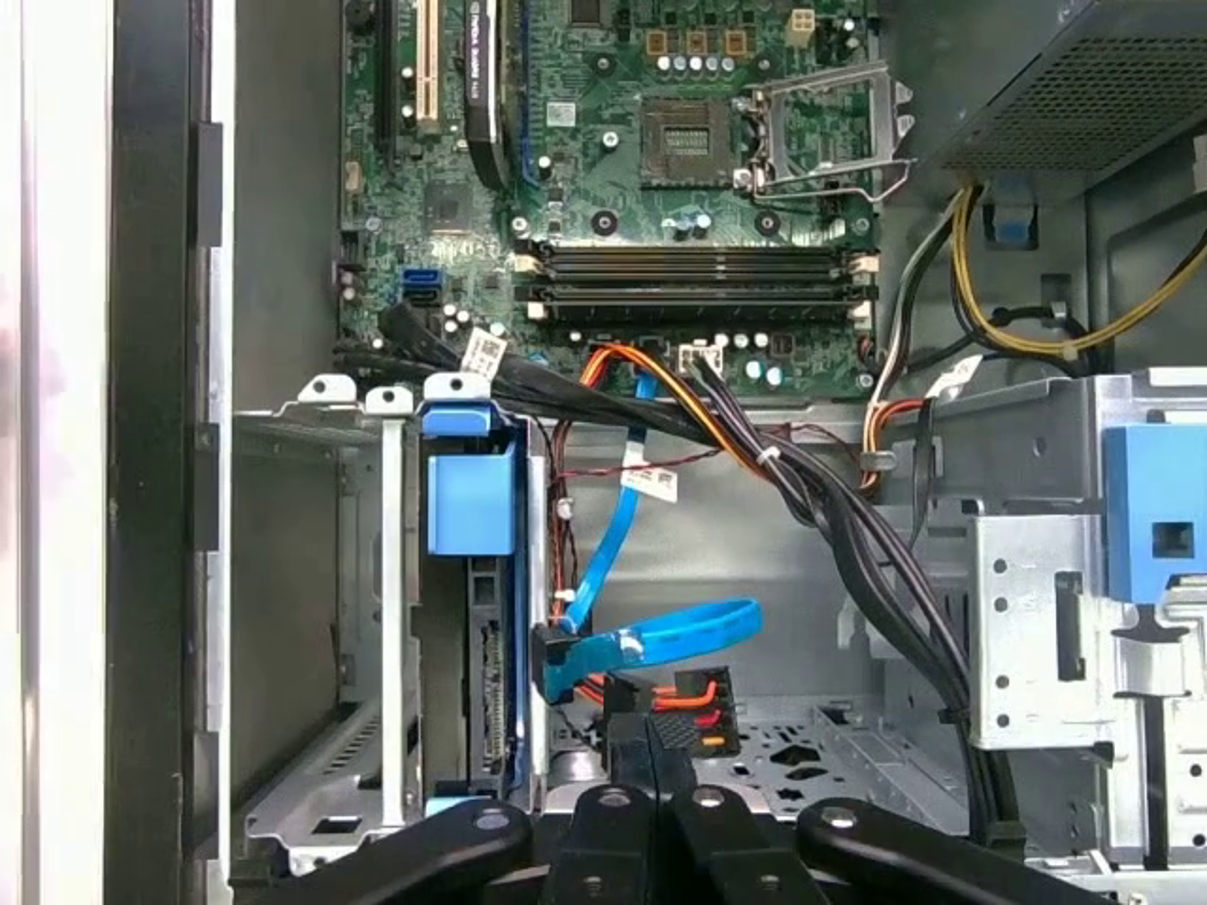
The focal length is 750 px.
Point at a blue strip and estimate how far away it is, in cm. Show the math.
Location: (710, 626)
Opposite edges: (543, 676), (760, 611)
Size in pixels = sqrt((760 - 543)^2 + (676 - 611)^2) = 227 px
Real size ≈ 6.0 cm
Distance = focal length * real size / size in pixels = 750 * 6.0 / 227 = 19.8 cm
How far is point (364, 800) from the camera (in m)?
0.216
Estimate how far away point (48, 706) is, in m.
0.348
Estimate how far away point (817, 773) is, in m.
0.284
